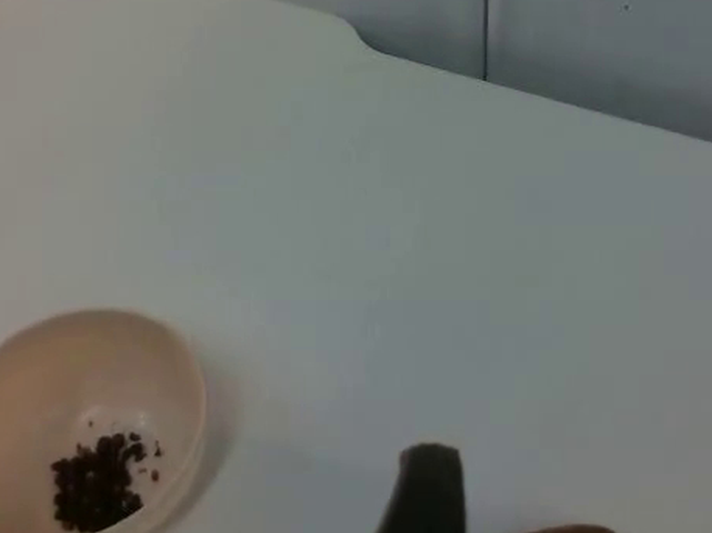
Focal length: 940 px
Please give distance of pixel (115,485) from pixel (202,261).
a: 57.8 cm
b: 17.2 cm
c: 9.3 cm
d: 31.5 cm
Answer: b
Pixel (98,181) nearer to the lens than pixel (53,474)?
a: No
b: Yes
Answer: a
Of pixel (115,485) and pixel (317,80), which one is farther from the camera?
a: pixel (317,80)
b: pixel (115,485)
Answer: a
